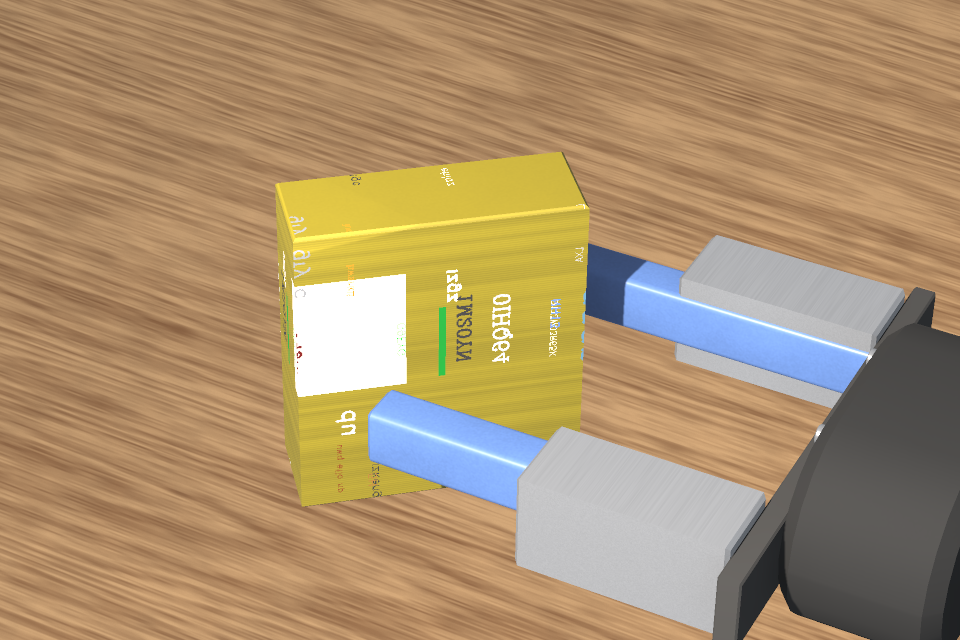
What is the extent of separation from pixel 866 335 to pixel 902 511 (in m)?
0.079

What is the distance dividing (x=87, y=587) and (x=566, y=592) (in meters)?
0.355

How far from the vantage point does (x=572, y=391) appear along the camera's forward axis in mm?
698

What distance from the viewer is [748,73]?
2.282 m

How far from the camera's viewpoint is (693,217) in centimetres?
218.8

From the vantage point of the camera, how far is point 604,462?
0.629 m

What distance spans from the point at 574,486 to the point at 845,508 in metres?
0.063

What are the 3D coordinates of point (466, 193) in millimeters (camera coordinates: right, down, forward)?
(-3, -32, 669)

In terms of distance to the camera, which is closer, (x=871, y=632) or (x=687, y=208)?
(x=871, y=632)

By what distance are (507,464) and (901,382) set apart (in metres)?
0.095

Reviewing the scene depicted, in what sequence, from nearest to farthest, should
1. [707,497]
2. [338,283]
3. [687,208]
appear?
1. [707,497]
2. [338,283]
3. [687,208]

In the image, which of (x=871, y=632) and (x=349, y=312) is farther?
(x=349, y=312)

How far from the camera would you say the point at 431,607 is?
6.462ft

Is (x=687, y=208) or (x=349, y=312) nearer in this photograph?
(x=349, y=312)

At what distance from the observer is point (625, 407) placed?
2075 mm

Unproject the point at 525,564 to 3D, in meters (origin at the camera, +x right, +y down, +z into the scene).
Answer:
(0.011, 0.058, 0.638)

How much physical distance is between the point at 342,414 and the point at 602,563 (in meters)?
0.094

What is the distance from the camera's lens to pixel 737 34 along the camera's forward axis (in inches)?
90.92

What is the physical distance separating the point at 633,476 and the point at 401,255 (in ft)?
0.276

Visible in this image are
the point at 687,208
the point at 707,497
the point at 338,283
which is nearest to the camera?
the point at 707,497

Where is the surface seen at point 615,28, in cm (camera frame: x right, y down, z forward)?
(11.7, -25.2, 231.6)

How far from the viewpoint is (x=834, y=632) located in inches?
76.78

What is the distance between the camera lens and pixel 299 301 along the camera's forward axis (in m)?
0.662
